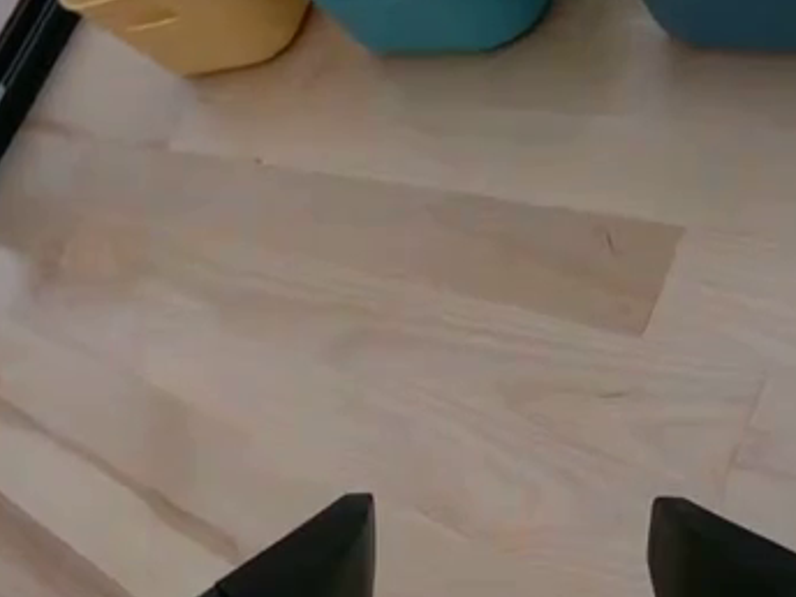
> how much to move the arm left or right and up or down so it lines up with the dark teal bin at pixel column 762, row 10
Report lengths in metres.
0.104 m to the right, 0.090 m up
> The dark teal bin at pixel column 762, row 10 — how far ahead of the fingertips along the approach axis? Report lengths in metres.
0.202 m
